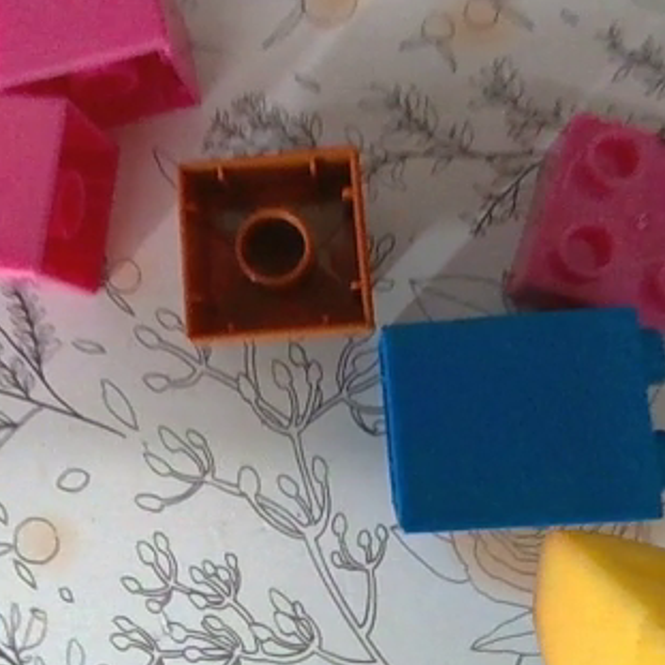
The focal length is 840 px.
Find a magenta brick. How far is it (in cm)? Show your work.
Location: (31, 163)
Edge pixels: (10, 276), (36, 96)
Span in pixels = √((36 - 10)² + (276 - 96)²) = 182 px
True span ≈ 3.1 cm
Distance from the camera = focal length × true span / span in pixels = 840 × 3.1 / 182 = 14.3 cm
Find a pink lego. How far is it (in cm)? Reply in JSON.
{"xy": [638, 217], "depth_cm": 13.8}
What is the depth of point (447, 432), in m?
0.126
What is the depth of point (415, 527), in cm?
12.5
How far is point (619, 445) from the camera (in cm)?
12.3
